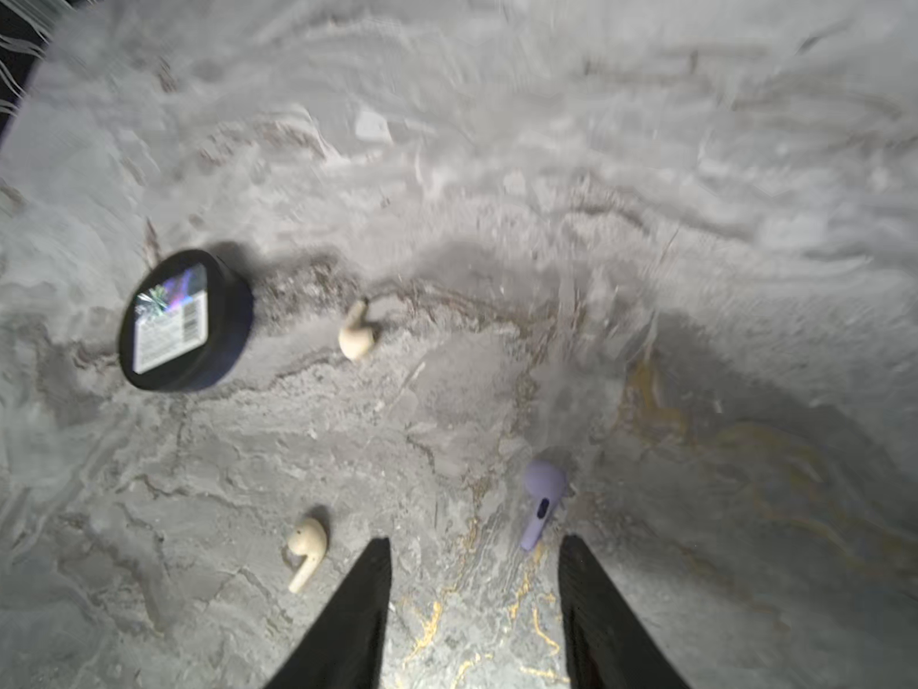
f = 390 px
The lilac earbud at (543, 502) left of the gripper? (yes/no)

no

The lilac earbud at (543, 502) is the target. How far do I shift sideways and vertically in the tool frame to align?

right 2.5 cm, down 3.1 cm

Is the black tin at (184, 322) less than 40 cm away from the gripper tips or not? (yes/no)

yes

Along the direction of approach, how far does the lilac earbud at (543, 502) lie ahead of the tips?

4.6 cm

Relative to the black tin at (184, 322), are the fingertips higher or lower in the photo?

lower

